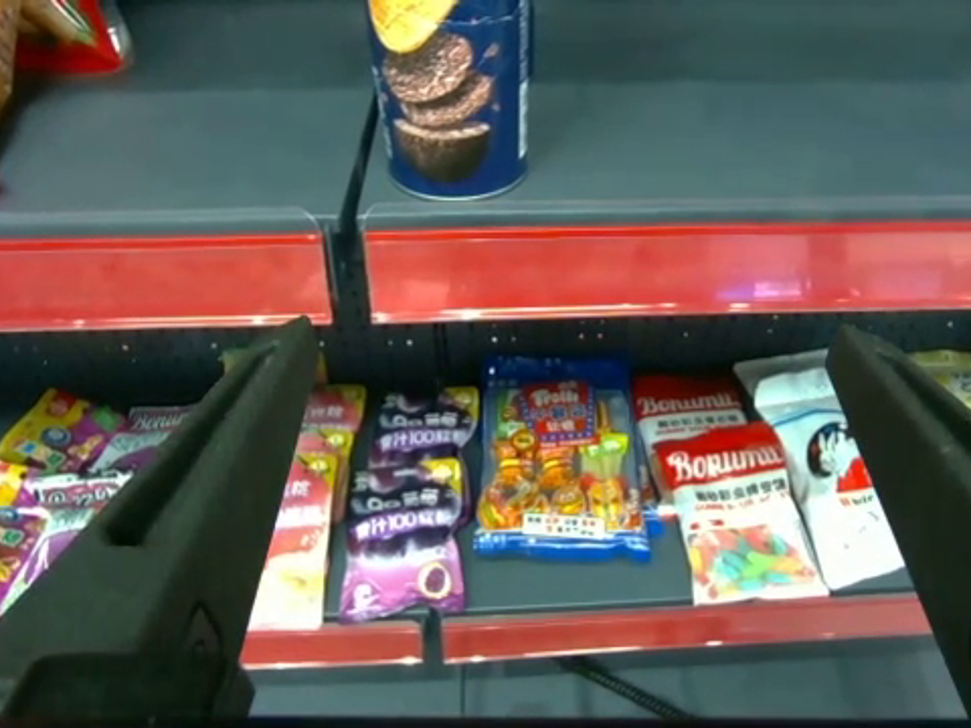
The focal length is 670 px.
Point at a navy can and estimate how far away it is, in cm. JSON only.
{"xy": [450, 43], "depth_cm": 24.9}
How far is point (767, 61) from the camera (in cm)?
41.6
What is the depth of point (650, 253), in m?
0.290
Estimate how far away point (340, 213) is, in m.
0.290
